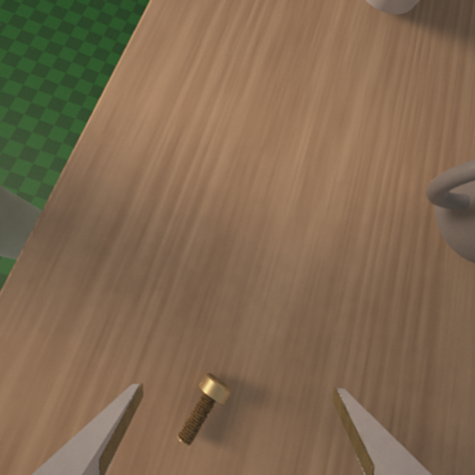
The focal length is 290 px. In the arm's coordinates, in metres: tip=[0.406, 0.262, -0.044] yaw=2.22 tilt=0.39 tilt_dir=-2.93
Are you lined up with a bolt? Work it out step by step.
Bolt: at (204, 407)
Spot straight below the gripper: (221, 360)
Error right in the image ≈ -0.008 m
Error up in the image ≈ -0.019 m
Image right, in the arm's axes = (cos(yaw), sin(yaw)) = (cos(2.22), sin(2.22)) = (-0.605, 0.797)
Image up, in the arm's axes = (-sin(yaw), cos(yaw)) = (-0.797, -0.605)
Move = error right * image right + error up * image up = -0.008 * (-0.605, 0.797) + (-0.019) * (-0.797, -0.605) = (0.020, 0.005) m
New position = tip + move = (0.406, 0.262) + (0.020, 0.005) = (0.426, 0.267) m
Length of the move = sqrt(0.020^2 + 0.005^2) = 0.021 m
Lined up (within 0.02 m)? 0.021 >= 0.02, so no
